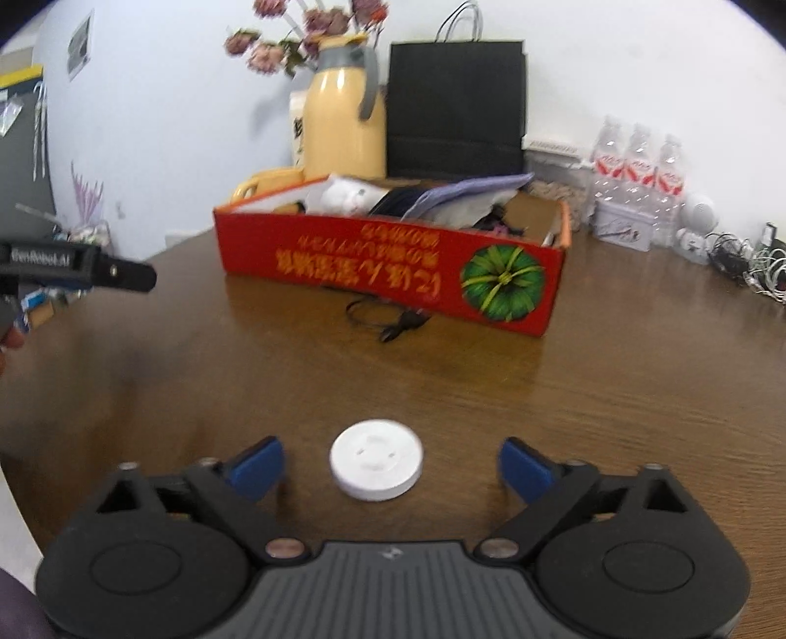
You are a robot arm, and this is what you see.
Operator: Can you estimate how wide the white round disc located at (378, 455) actually is? Answer in a sentence.
Robot: To grasp the white round disc located at (378, 455), the gripper must open about 4.0 centimeters.
Operator: Need depth of the white round disc located at (378, 455) from the camera. Answer in a sentence.
Robot: Judging by eye, the white round disc located at (378, 455) is 15.4 centimeters from the camera.
Operator: Find the depth of the box located at (503, 282). Answer in a sentence.
Robot: From where the picture was taken, the box located at (503, 282) is about 23.9 centimeters away.
